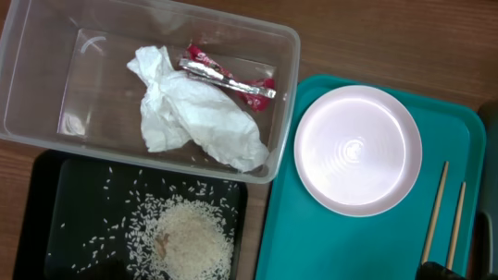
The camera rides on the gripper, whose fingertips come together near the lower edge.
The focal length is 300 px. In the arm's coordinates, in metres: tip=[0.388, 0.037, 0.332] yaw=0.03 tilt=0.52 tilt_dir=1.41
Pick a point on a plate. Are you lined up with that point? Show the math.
Plate: at (357, 139)
Spot straight below the gripper: (247, 203)
Error right in the image: about 0.160 m
Error up in the image: about 0.096 m
Image right, in the arm's axes = (cos(yaw), sin(yaw)) = (cos(0.03), sin(0.03)) = (1.000, 0.030)
Image up, in the arm's axes = (-sin(yaw), cos(yaw)) = (-0.030, 1.000)
Move = error right * image right + error up * image up = 0.160 * (1.000, 0.030) + 0.096 * (-0.030, 1.000) = (0.157, 0.101) m
Target = tip + move = (0.388, 0.037) + (0.157, 0.101) = (0.545, 0.138) m
Distance to move = sqrt(0.157^2 + 0.101^2) = 0.187 m
Lined up (within 0.02 m)? 0.187 >= 0.02, so no
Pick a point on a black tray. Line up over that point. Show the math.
Black tray: at (69, 175)
Spot straight below the gripper: (247, 203)
Error right in the image: about -0.243 m
Error up in the image: about 0.039 m
Image right, in the arm's axes = (cos(yaw), sin(yaw)) = (cos(0.03), sin(0.03)) = (1.000, 0.030)
Image up, in the arm's axes = (-sin(yaw), cos(yaw)) = (-0.030, 1.000)
Move = error right * image right + error up * image up = -0.243 * (1.000, 0.030) + 0.039 * (-0.030, 1.000) = (-0.244, 0.032) m
Target = tip + move = (0.388, 0.037) + (-0.244, 0.032) = (0.144, 0.069) m
Distance to move = sqrt((-0.244)^2 + 0.032^2) = 0.246 m
Lined up before moving (within 0.02 m)? 0.246 >= 0.02, so no
